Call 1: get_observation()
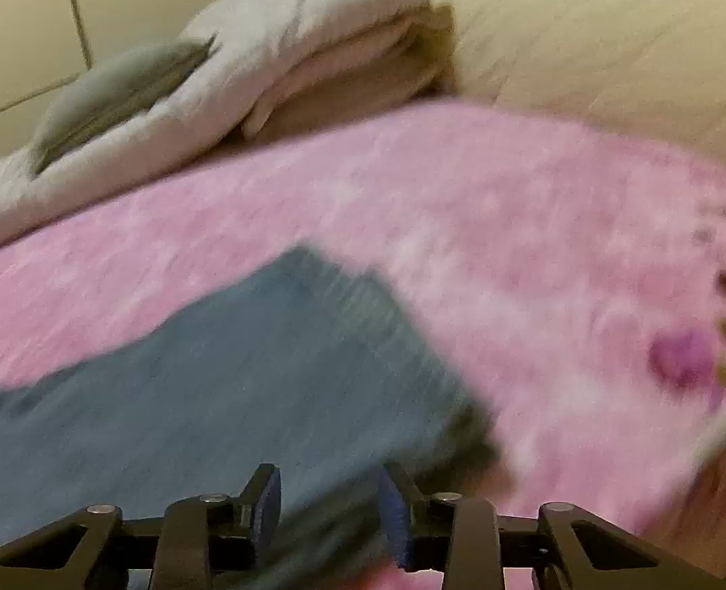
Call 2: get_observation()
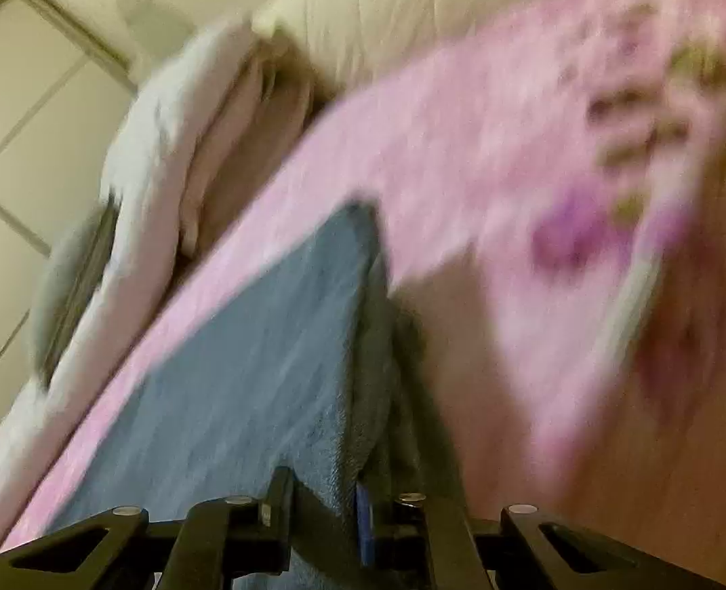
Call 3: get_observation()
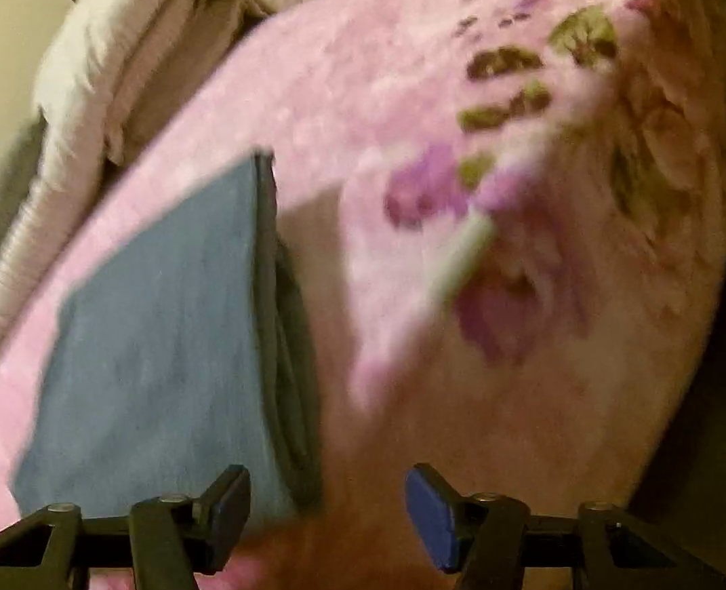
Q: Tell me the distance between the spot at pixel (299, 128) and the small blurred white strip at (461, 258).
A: ~0.285 m
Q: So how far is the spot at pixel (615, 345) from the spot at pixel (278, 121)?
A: ~0.399 m
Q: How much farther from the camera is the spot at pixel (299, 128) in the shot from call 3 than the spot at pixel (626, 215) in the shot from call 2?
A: 0.257 m
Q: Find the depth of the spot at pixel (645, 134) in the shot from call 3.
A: ~0.295 m
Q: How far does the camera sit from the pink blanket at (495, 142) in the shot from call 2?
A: ~0.362 m
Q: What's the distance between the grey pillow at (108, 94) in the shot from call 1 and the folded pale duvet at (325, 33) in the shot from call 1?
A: ~0.397 m
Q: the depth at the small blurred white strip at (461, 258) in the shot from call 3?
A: ~0.246 m
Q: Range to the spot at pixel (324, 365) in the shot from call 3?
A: ~0.261 m
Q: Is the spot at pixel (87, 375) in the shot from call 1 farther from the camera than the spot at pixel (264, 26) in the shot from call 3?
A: No
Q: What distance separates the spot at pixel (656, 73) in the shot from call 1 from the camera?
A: ~0.590 m
